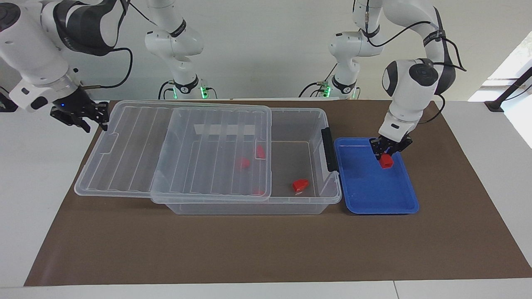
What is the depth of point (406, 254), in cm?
84.0
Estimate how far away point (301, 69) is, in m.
1.856
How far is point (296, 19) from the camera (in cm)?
155.7
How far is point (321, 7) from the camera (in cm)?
150.5
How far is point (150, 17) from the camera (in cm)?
99.3
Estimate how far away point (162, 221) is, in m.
0.888
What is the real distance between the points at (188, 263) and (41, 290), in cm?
42.7
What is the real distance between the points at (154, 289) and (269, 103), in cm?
87.8
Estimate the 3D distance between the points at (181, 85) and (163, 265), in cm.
83.3
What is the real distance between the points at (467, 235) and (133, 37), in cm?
197.0
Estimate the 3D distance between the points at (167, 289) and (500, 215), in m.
1.182
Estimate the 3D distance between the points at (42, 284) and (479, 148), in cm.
168.6
